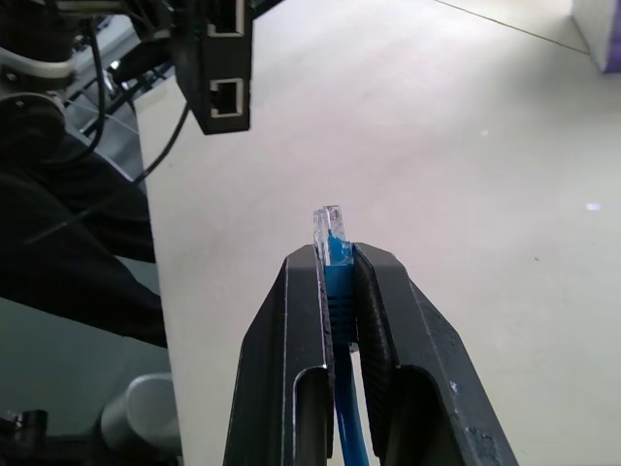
**Question:** What distance is the surface at (419, 67) from the camera at? [inches] No need to be exact.
**Answer:** 16 inches.

**Question:** Checking: how far is the surface at (398, 265) from my camera right now? [inches] No need to be exact.
**Answer:** 3 inches.

**Question:** Of the surface at (395, 365) and the surface at (513, 316), which is a longer way from the camera?
**Answer:** The surface at (513, 316).

**Question:** Straight-line distance, the surface at (398, 265) to the surface at (513, 316)? [inches] No need to be exact.
**Answer:** 6 inches.

**Question:** Could you check if the surface at (549, 21) is closer to the camera than 9 inches? Return a boolean.
**Answer:** False

